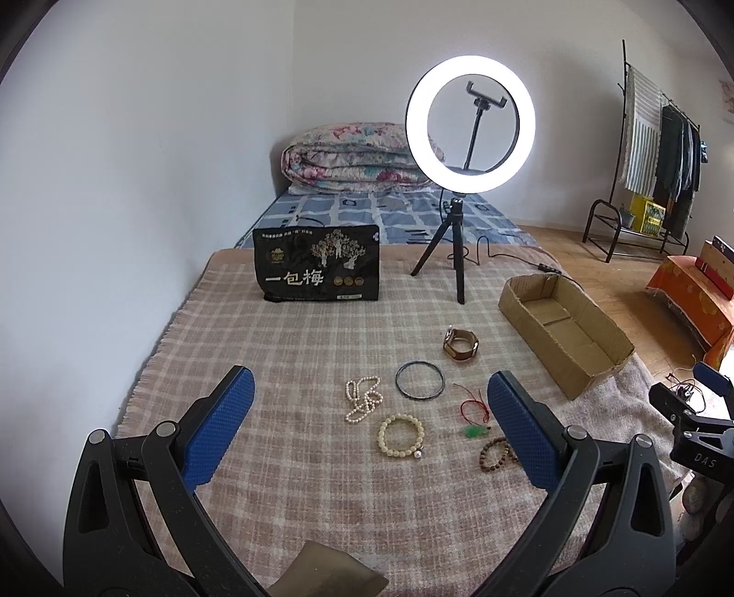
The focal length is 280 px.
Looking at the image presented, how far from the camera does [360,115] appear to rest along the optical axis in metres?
1.48

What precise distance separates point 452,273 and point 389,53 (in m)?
1.50

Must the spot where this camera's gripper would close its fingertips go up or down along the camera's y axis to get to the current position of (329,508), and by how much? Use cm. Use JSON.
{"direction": "down", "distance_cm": 20.4}

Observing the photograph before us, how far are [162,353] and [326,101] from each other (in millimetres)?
1613

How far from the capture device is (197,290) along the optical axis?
1.843ft

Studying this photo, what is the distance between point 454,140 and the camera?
1575 mm

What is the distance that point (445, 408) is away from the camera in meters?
0.35

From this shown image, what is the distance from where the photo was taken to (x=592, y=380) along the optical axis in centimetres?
29.3

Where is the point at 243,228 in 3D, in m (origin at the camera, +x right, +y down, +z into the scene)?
(-0.426, -0.208, 0.893)

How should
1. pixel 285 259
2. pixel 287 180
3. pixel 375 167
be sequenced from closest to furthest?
pixel 285 259 < pixel 375 167 < pixel 287 180

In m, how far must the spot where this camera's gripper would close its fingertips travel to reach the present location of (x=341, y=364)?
0.30

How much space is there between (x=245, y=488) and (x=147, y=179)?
53.3 centimetres

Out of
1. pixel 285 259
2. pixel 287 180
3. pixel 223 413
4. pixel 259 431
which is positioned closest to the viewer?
pixel 223 413

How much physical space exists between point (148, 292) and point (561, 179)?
2.42 metres

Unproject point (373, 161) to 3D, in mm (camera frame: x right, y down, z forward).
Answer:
(26, -579, 1195)

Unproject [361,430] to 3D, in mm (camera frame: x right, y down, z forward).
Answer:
(-8, 177, 324)

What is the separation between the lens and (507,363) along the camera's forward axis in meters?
0.41

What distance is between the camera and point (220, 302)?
0.54m

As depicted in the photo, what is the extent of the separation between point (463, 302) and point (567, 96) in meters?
2.02

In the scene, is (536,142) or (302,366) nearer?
(302,366)

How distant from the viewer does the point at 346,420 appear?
33.6cm

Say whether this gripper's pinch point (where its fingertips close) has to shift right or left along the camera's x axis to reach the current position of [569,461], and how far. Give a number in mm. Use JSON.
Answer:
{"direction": "right", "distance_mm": 56}

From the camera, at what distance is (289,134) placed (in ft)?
4.52

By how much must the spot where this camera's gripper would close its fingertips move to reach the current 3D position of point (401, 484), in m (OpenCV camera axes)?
(0.038, 0.186, 0.132)

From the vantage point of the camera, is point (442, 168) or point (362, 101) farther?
point (362, 101)

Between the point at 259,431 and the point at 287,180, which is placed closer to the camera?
the point at 259,431

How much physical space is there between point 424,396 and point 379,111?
64.95 inches
